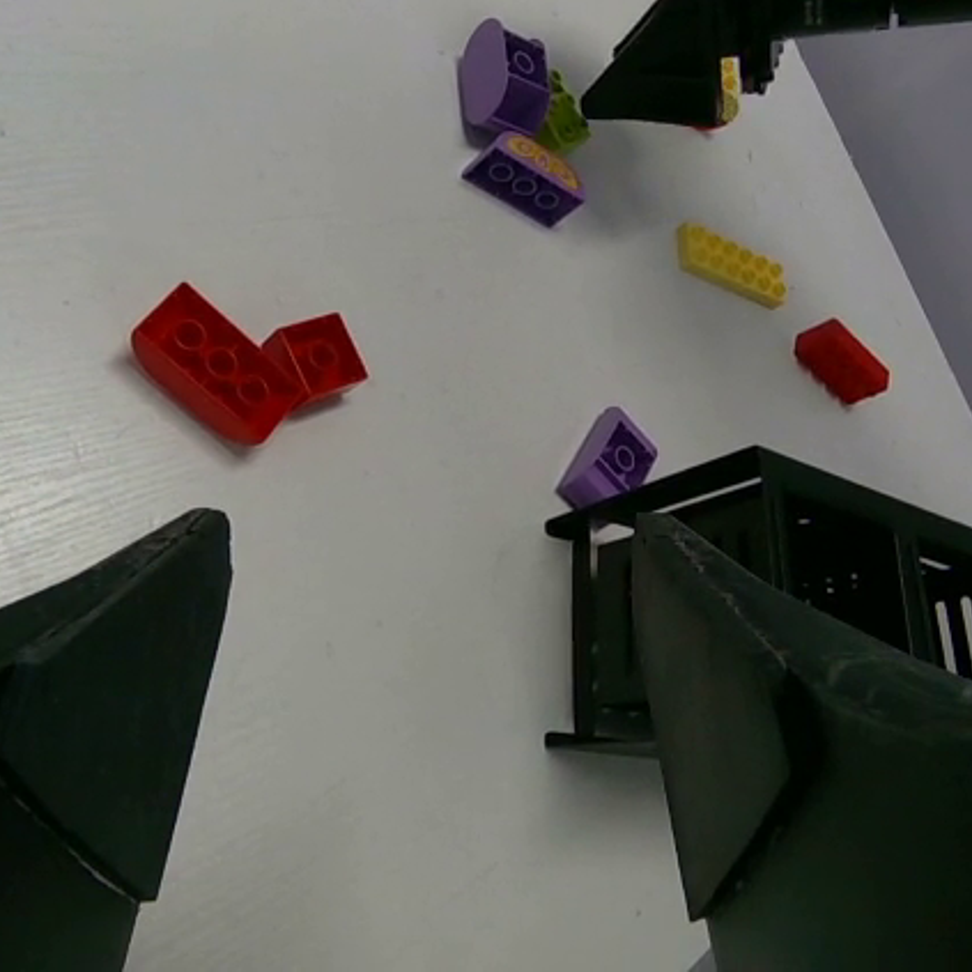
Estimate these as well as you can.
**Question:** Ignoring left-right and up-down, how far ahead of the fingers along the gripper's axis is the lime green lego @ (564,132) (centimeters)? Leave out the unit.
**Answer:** 39

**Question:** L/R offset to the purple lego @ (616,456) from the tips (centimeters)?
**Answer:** right: 9

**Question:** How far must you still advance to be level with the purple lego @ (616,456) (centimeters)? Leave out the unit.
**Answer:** 21

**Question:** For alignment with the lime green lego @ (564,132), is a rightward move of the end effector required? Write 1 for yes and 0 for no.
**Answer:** 1

